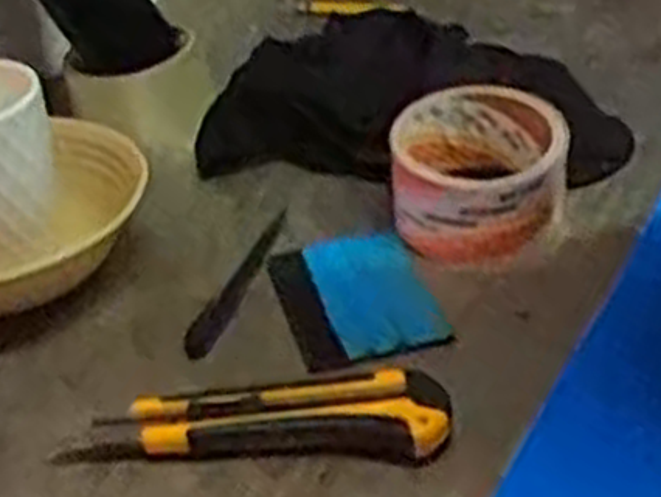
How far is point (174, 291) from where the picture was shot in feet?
2.066

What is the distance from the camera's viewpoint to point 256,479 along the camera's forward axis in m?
0.504

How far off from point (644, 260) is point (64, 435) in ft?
0.952

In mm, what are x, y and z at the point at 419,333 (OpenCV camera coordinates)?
(42, 40, 575)

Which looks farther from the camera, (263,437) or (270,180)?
(270,180)

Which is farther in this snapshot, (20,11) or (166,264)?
(20,11)

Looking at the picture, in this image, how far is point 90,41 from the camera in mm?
754

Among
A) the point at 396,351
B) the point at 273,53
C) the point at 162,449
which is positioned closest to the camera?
the point at 162,449

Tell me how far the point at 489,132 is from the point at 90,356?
0.809 ft

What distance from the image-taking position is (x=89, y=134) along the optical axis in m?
0.644

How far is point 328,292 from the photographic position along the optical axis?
2.004 feet

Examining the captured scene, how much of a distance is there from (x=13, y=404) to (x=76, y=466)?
72 mm

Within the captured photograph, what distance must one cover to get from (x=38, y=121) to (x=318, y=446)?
0.226 m

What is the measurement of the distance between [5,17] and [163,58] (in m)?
0.115

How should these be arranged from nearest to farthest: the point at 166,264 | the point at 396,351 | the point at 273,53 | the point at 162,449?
the point at 162,449, the point at 396,351, the point at 166,264, the point at 273,53

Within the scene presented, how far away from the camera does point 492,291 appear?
58.9cm

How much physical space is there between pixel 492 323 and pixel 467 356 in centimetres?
2.4

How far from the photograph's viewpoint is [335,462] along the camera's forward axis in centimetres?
50.6

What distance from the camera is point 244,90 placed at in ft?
2.512

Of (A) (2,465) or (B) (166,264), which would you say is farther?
(B) (166,264)

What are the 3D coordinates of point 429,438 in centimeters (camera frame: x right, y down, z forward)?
(4.1, 7.9, 50.1)

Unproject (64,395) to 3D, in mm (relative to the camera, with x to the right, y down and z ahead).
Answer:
(-127, 70, 565)

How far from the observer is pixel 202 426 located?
0.513 metres
